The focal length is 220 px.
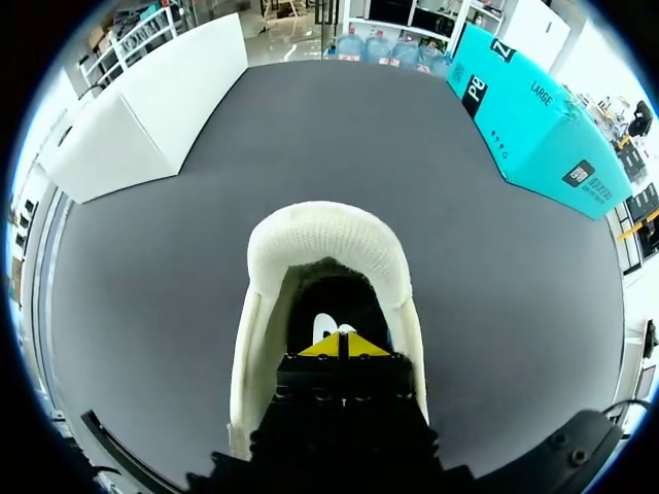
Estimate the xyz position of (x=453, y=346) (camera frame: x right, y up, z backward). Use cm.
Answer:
(9.0, -7.7, -15.2)

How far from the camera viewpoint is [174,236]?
0.546 ft

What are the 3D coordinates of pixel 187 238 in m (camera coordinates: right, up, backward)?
(-0.150, 0.014, -0.167)

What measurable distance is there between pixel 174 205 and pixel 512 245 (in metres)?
0.37

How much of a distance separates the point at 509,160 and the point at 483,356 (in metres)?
0.23

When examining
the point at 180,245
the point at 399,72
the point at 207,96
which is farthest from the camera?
the point at 399,72

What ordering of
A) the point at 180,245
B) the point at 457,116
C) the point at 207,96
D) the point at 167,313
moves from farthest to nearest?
1. the point at 457,116
2. the point at 207,96
3. the point at 180,245
4. the point at 167,313

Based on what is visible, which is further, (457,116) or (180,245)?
(457,116)

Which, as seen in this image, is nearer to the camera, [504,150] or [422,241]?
[422,241]

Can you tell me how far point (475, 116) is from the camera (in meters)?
0.25

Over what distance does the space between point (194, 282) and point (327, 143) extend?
0.19 m

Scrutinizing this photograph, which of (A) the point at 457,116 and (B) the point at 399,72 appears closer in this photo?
(A) the point at 457,116

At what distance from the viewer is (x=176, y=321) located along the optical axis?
0.465ft

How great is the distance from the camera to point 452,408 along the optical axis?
0.437 feet

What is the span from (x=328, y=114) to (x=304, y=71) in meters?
0.16

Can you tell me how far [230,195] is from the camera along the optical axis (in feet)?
0.60

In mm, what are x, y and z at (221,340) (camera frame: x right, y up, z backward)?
(-98, -69, -142)

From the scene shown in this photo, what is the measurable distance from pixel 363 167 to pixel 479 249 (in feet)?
0.46

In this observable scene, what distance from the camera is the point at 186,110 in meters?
0.17

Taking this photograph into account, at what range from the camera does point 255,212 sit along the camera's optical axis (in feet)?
0.59

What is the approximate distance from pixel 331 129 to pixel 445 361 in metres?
0.26

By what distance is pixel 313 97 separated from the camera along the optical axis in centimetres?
24.1

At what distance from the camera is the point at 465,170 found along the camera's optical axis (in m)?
0.21
